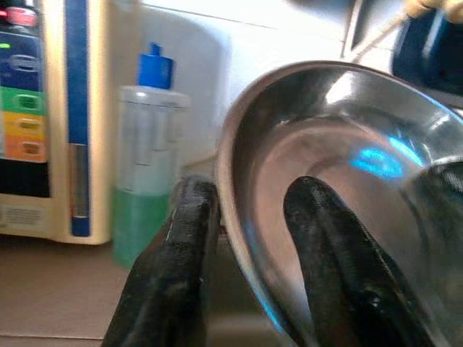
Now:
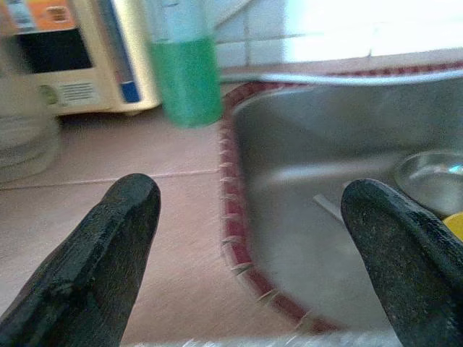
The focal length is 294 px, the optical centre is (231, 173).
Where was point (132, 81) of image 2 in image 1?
[86, 217]
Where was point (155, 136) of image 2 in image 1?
[93, 276]
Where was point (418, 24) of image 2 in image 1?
hidden
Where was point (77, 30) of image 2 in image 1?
[44, 164]
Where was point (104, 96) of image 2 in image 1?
[51, 225]
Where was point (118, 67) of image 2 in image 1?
[75, 202]
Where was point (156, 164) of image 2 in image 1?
[82, 317]
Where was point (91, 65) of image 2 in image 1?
[48, 195]
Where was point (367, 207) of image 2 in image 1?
on the gripper
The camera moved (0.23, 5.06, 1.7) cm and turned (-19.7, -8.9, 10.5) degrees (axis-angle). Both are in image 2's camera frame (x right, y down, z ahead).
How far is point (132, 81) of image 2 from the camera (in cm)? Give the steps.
Same point in image 1: (86, 217)
Lens distortion: small
Without the rotation = (86, 217) rotated by (19.7, 8.9, -10.5) degrees = (140, 136)
Disparity in y = 136 - 81 = 55 px
Pixels from centre = 136 - 173 = -37 px
Depth = (focal length × move down - pixels from centre × move ahead) / disparity = (294 × 5.06 - (-37) × 1.7) / 55 = (1487.64 - (-62.9)) / 55 = 1550.54 / 55 = 28.2 cm
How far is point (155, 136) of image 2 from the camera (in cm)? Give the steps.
Same point in image 1: (93, 276)
Lens distortion: small
Without the rotation = (93, 276) rotated by (19.7, 8.9, -10.5) degrees = (162, 185)
Disparity in y = 185 - 136 = 49 px
Pixels from centre = 185 - 173 = 12 px
Depth = (focal length × move down - pixels from centre × move ahead) / disparity = (294 × 5.06 - 12 × 1.7) / 49 = (1487.64 - 20.4) / 49 = 1467.24 / 49 = 29.9 cm
